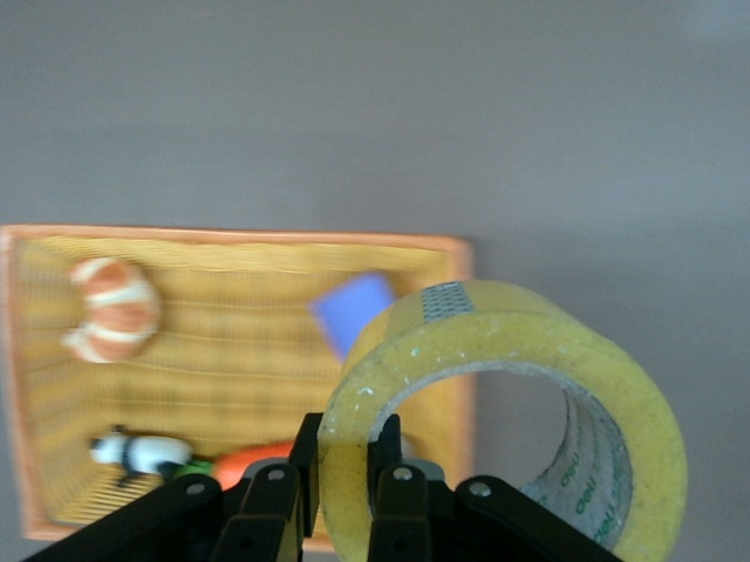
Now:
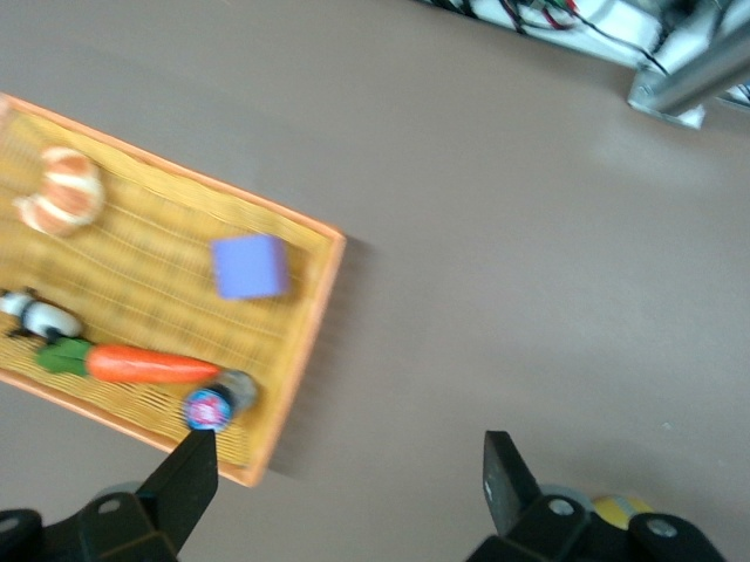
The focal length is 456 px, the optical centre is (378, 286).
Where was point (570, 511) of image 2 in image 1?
on the gripper
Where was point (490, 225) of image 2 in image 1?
[604, 162]
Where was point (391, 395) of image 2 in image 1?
[557, 392]
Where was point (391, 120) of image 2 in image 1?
[447, 81]
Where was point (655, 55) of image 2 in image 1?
out of view
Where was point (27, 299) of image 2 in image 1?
[121, 440]
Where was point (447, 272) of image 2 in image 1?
[573, 234]
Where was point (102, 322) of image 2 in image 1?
[208, 432]
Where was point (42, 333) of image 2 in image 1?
[154, 470]
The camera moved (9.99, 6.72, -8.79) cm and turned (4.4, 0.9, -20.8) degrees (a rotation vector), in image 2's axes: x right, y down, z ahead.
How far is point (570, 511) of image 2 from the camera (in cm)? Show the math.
Match in image 1: it moves with the camera, so can't triangulate
Depth: about 10.2 cm
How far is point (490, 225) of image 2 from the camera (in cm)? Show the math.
Match in image 1: (604, 162)
Lens distortion: small
With the camera's turn undone = (604, 162) rotated by (-4.4, -0.9, 20.8) degrees = (615, 284)
Shift in x = 615 - 490 = 125 px
Pixels from centre = 615 - 378 = 237 px
Depth = (focal length * move right - pixels from centre * move ahead) / shift = (456 * 9.99 - 237 * (-8.79)) / 125 = (4555.44 - (-2083.23)) / 125 = 6638.67 / 125 = 53.1 cm
